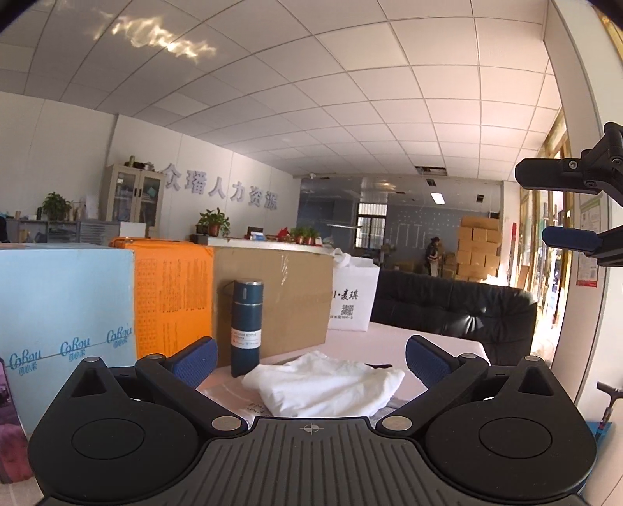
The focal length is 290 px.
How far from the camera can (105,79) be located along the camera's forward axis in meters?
2.012

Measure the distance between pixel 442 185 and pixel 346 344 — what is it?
5205 mm

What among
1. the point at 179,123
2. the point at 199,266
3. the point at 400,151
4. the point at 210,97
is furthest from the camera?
the point at 400,151

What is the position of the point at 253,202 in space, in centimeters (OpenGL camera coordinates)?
(-116.1, 126.8, -551.6)

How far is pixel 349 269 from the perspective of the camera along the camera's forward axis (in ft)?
3.201

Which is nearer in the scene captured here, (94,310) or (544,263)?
(94,310)

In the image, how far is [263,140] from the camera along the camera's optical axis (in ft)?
13.990

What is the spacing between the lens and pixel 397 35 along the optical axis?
154.3cm

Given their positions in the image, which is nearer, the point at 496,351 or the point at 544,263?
the point at 496,351

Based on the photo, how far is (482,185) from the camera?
15.178ft

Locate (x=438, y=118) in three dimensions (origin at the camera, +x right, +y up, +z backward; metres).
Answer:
(1.407, 1.687, -2.749)

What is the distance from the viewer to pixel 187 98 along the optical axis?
109.87 inches

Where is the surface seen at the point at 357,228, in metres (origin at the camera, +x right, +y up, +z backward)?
(0.887, 0.799, -5.793)

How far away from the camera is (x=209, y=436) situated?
0.189 feet

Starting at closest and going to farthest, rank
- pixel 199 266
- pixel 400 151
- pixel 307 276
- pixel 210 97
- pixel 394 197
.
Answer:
1. pixel 199 266
2. pixel 307 276
3. pixel 210 97
4. pixel 400 151
5. pixel 394 197

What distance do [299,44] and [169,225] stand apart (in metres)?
3.215

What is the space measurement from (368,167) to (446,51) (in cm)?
361.7

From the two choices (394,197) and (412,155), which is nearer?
(412,155)

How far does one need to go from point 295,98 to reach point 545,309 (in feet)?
12.547

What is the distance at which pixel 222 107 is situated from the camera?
310.3 centimetres

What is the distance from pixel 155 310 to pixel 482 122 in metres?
3.458

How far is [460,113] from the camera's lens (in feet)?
8.260

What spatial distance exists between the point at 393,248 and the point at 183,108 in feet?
14.937
